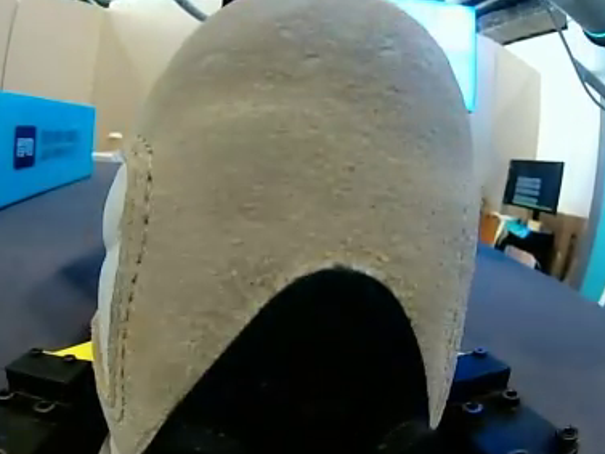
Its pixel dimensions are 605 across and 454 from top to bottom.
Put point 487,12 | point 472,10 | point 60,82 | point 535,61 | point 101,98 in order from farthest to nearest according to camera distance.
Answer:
point 487,12 → point 535,61 → point 101,98 → point 60,82 → point 472,10

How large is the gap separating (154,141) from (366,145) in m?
0.041

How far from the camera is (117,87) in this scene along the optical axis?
6.875 feet

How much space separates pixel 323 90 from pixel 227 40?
0.88 inches

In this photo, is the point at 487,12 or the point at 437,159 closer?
the point at 437,159

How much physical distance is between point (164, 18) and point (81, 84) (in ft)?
2.687

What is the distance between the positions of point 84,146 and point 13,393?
1.933ft

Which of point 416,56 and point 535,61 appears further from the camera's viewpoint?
point 535,61

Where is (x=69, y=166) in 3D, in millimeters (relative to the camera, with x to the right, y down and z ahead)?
(-385, -98, 463)

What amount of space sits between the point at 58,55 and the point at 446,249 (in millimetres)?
2753

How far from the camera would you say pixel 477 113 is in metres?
2.103

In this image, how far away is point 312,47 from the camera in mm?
61

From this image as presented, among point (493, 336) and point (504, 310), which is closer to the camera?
point (493, 336)

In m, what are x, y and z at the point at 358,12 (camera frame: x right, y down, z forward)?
(0.014, -0.046, 0.062)

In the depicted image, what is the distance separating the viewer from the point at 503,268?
0.340m

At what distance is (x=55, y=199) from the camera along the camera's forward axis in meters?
0.362

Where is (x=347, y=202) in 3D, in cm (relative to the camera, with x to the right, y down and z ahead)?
(0.8, -0.4, 6.3)

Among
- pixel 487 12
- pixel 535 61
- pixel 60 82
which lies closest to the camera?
pixel 60 82

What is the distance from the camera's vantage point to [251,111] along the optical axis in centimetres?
6.0

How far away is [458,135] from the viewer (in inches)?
2.81

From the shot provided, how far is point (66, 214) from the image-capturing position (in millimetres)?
316

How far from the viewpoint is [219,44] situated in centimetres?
6.0
